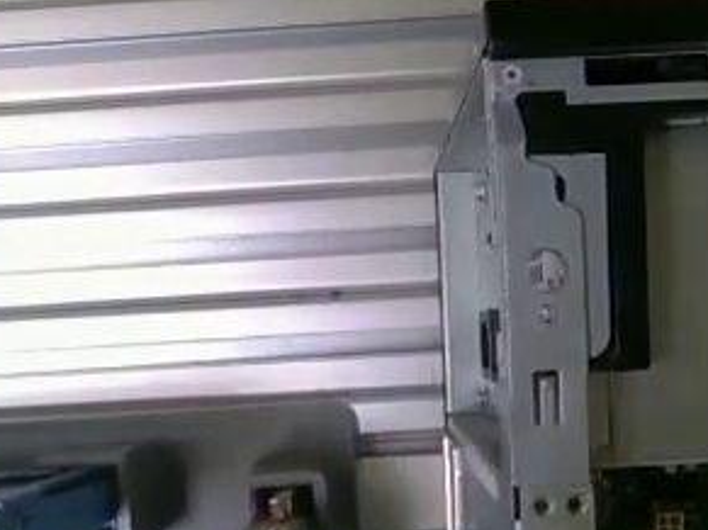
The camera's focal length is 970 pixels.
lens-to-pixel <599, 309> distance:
20 centimeters
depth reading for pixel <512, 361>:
20 centimeters
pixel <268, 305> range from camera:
37 centimeters
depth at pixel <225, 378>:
37 centimeters
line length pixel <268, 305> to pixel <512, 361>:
18 centimeters
